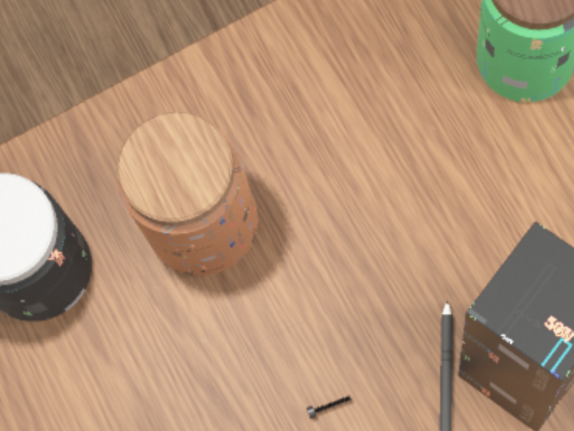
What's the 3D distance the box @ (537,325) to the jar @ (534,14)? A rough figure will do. 25cm
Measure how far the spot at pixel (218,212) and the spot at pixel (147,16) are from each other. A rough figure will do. 118cm
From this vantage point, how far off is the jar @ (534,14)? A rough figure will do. 104cm
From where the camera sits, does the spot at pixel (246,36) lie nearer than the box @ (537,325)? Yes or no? no
